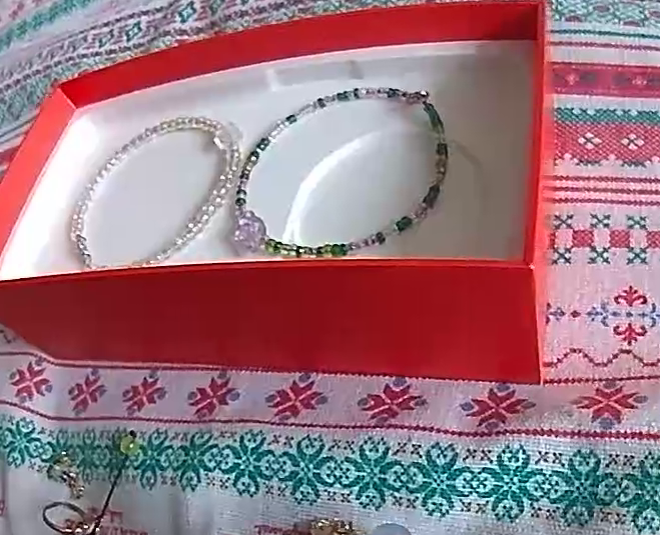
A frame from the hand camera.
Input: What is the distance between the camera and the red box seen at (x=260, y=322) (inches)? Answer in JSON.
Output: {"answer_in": 6.3}
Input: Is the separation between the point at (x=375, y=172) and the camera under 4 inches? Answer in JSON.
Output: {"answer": false}
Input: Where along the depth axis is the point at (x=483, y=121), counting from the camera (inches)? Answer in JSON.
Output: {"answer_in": 6.4}
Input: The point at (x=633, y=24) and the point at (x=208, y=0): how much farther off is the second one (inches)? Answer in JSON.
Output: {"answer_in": 3.6}
